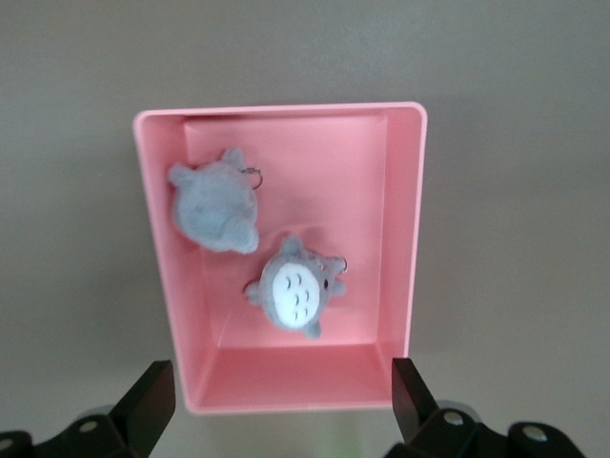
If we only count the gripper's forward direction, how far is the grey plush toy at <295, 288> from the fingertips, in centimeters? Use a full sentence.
The forward offset of the grey plush toy at <295, 288> from the gripper's fingertips along the gripper's pointing direction is 22.4 cm.
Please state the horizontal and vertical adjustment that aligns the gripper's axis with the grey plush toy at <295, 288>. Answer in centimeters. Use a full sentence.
The in-plane displacement from the gripper axis to the grey plush toy at <295, 288> amounts to 0.1 cm to the right and 2.7 cm down.
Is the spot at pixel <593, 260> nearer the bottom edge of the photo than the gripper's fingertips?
No.
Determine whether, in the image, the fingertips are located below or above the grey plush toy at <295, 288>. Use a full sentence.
In the image, the fingertips are below the grey plush toy at <295, 288>.
